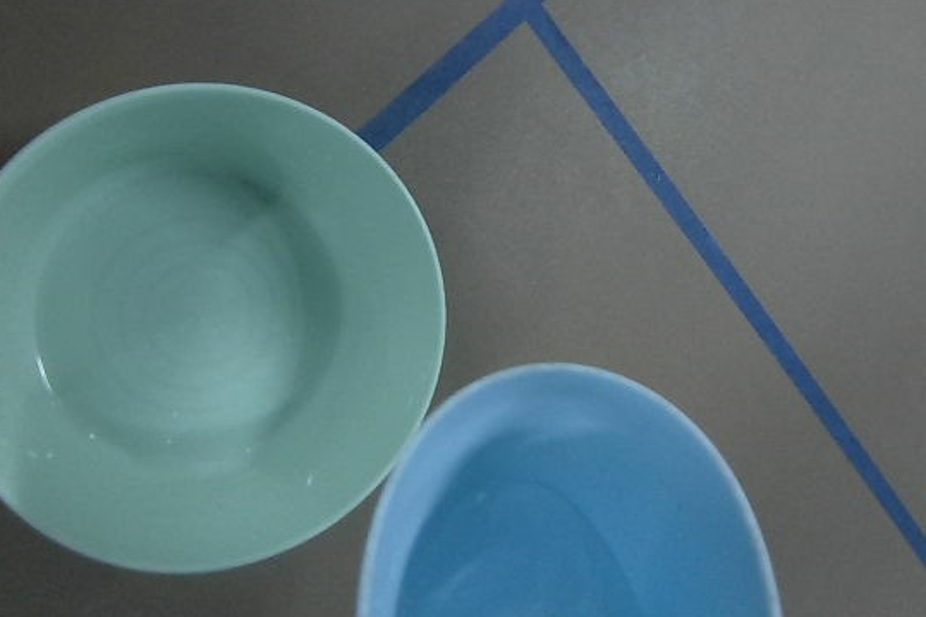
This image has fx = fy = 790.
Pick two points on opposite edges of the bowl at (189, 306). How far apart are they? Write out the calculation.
Physical span ≈ 11.5 cm
Opposite edges: (190, 85), (190, 569)
Span in pixels = 569 - 85 = 484 px
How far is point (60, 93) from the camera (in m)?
0.220
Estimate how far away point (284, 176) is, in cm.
22.7
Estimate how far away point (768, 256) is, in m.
0.340
